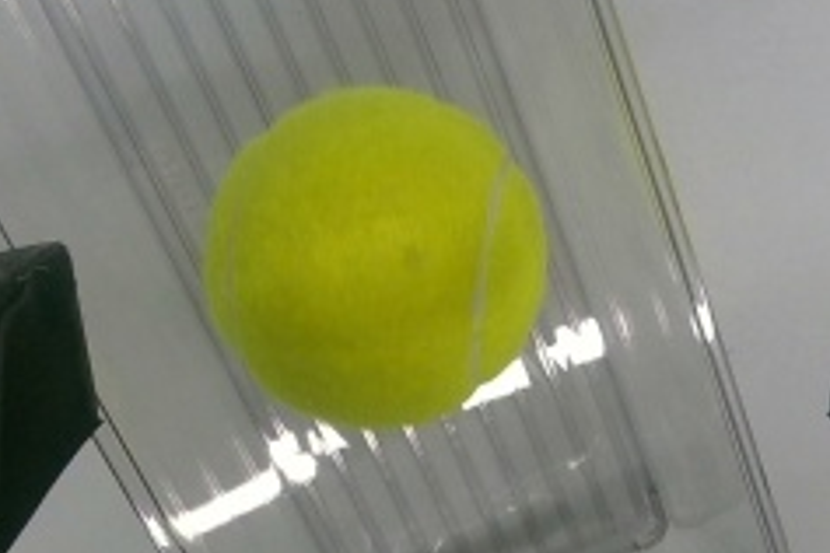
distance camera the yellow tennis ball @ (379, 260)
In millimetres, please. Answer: 123 millimetres
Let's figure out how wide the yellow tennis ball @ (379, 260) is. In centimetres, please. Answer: 6.0 centimetres
